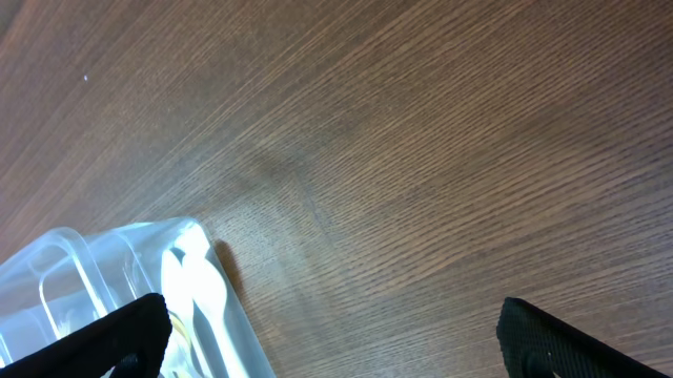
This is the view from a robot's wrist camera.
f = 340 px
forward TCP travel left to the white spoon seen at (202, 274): 14.0 centimeters
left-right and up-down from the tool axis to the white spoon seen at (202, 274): 10.3 centimeters left; 10.0 centimeters down
